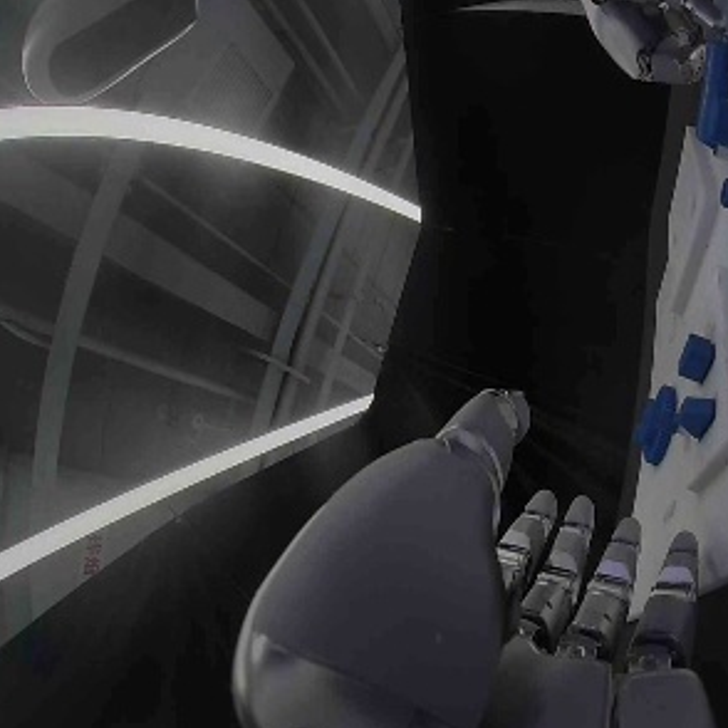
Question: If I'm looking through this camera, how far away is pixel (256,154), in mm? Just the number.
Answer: 1532

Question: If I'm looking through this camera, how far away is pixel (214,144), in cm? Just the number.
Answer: 137.2

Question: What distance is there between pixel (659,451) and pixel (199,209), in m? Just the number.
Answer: 2.308

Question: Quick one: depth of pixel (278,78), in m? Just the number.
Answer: 2.260

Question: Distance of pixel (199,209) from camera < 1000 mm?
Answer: no

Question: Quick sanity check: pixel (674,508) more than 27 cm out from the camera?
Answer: no

